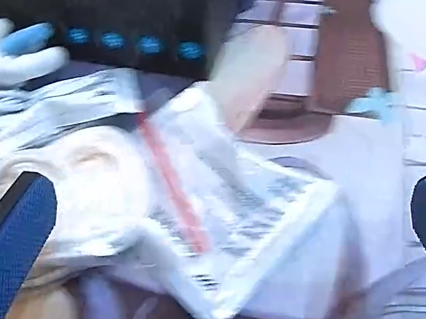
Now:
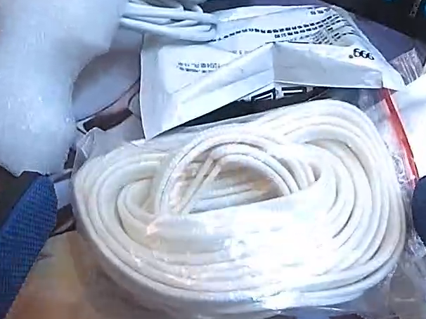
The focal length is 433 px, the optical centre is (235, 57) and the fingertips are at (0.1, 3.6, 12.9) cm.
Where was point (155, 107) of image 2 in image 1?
out of view
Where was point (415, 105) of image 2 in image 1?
[164, 127]
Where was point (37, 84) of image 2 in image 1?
out of view
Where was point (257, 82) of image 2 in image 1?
[42, 128]
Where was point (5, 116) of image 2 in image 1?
out of view
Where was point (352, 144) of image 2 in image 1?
[107, 162]
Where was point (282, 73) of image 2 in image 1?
[57, 118]
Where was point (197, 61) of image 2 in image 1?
[1, 124]
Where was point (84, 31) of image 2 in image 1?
out of view
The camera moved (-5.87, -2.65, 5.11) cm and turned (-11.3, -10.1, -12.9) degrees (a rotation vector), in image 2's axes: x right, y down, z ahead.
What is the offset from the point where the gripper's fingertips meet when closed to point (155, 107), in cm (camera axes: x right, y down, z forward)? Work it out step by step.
Match in image 1: out of view, so can't triangulate
Depth ≈ 12.1 cm
Right of the camera = (x − centre x) × depth ÷ focal length = (155 − 235) × 12.1 ÷ 433 = -2.2 cm
Down from the camera = (y − centre y) × depth ÷ focal length = (107 − 57) × 12.1 ÷ 433 = 1.4 cm
Offset = (right, down, depth) − fingertips = (-2.2, 1.4, 12.1) − (0.1, 3.6, 12.9) = (-2.3, -2.2, -0.8) cm
Between the fingers? no
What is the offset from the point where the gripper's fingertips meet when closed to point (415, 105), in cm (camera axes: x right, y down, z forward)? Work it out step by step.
Match in image 1: (164, 127)
Lens distortion: too large to triangulate
Depth ≈ 12.9 cm
Right of the camera ≈ 5.7 cm
Down from the camera ≈ 1.5 cm
Offset = (right, down, depth) − fingertips = (5.7, 1.5, 12.9) − (0.1, 3.6, 12.9) = (5.6, -2.1, 0.0) cm
Between the fingers? no
